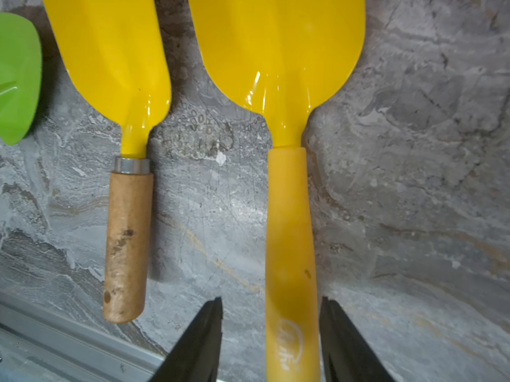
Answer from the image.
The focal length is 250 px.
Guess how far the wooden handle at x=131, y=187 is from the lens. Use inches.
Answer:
About 5.3 in.
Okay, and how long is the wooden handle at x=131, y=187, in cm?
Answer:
About 8.0 cm.
